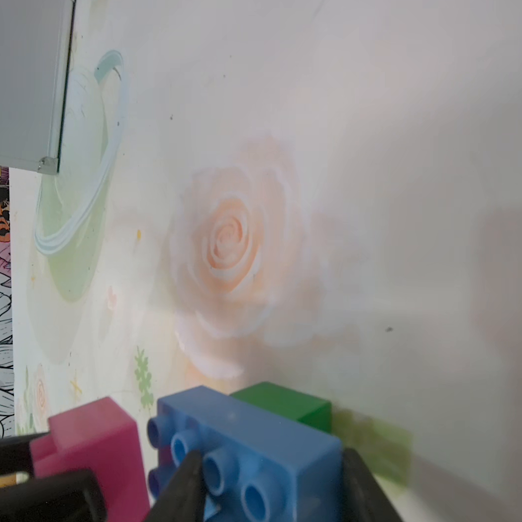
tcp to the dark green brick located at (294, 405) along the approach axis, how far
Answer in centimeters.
2.3 cm
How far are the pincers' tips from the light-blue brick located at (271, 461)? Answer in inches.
0.3 in
